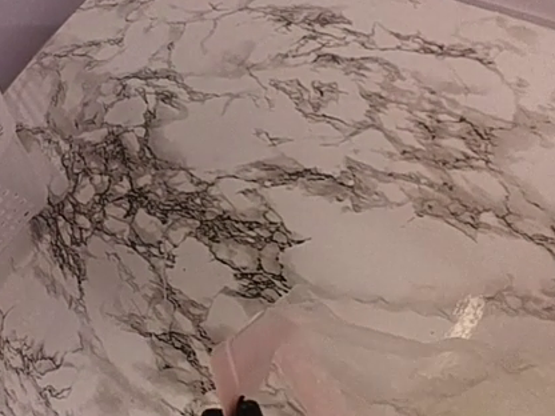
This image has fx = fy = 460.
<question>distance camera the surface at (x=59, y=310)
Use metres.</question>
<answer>About 0.366 m</answer>
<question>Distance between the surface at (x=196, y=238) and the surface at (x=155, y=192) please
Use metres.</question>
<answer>About 0.066 m</answer>
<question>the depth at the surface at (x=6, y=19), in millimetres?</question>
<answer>About 591 mm</answer>
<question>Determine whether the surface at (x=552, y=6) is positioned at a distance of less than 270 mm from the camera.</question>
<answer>No</answer>
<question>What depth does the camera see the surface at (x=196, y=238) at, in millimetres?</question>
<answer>About 361 mm</answer>
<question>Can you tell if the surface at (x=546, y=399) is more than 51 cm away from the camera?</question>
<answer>No</answer>
